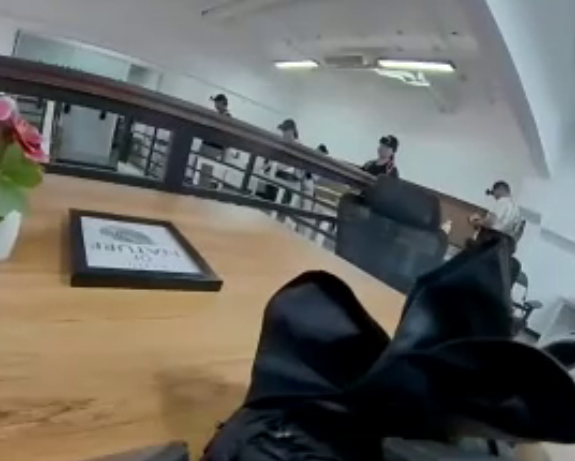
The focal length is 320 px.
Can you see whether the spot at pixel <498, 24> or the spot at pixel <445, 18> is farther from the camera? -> the spot at pixel <445, 18>
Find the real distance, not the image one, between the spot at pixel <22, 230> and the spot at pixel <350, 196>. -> roughly 1.21 metres
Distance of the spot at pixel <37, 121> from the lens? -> roughly 5.25 metres
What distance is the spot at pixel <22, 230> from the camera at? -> roughly 0.32 metres
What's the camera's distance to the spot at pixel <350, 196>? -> roughly 1.38 metres
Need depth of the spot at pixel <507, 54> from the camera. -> roughly 1.79 metres
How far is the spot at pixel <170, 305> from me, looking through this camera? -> roughly 0.28 metres
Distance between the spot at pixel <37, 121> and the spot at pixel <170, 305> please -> roughly 7.13 metres
